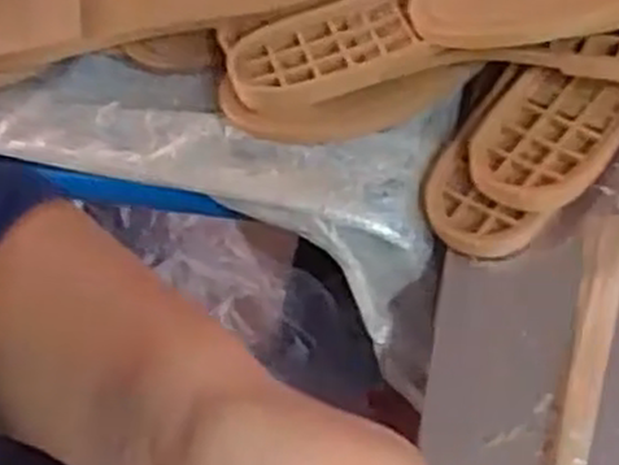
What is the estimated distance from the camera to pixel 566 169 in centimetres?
38.9

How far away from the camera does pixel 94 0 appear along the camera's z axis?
1.569 ft

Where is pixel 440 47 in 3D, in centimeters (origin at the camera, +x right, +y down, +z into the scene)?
(6.2, -8.7, 41.3)

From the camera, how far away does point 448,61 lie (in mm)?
421

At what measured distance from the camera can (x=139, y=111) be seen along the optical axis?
46.7cm

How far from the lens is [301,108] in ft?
1.401

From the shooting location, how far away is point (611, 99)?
409mm

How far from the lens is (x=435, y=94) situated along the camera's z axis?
0.431 metres

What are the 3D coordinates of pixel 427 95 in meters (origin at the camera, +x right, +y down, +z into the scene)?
(0.058, -0.067, 0.430)

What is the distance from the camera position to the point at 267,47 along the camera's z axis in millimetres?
442

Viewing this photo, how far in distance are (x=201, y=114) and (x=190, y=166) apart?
0.040 meters

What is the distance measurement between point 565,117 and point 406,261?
3.98 inches

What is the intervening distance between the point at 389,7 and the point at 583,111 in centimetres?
11.0

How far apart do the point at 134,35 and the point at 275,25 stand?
0.240 feet

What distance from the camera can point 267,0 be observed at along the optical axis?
0.469 metres

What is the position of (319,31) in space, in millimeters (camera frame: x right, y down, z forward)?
(6, -99, 446)

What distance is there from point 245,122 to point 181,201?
50mm
